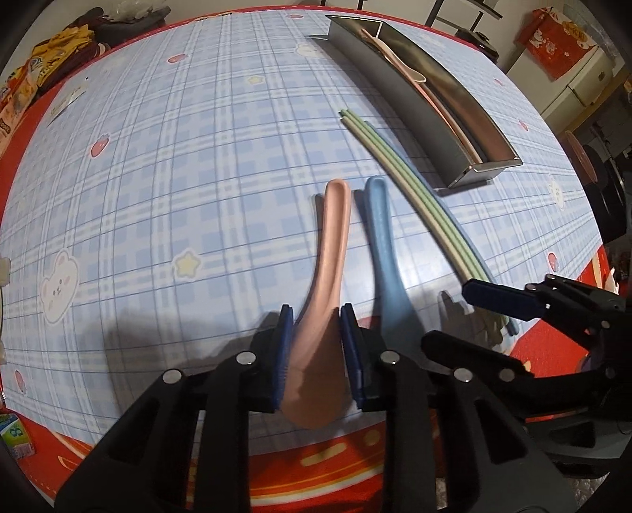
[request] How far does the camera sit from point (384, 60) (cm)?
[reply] Depth: 17.1 cm.
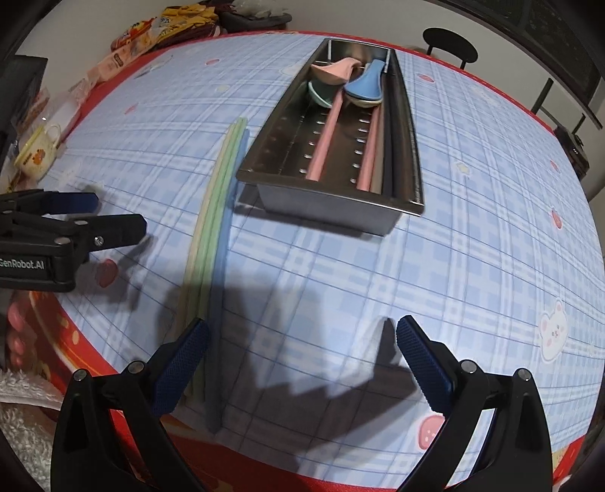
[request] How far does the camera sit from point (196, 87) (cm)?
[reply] Depth: 23.7 cm.
